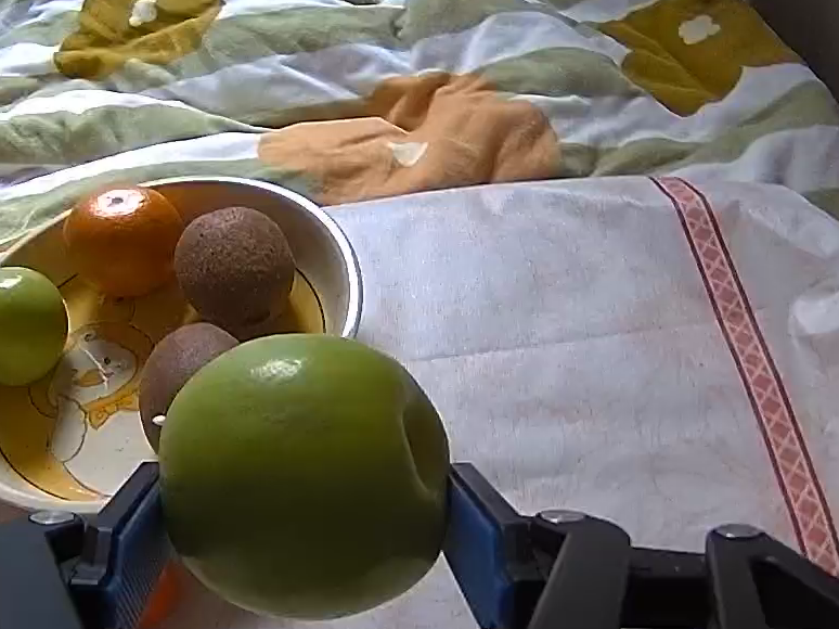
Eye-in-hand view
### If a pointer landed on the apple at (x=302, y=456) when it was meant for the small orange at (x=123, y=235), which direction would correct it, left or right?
left

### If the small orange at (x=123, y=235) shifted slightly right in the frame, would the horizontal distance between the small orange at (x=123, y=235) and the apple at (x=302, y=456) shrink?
yes

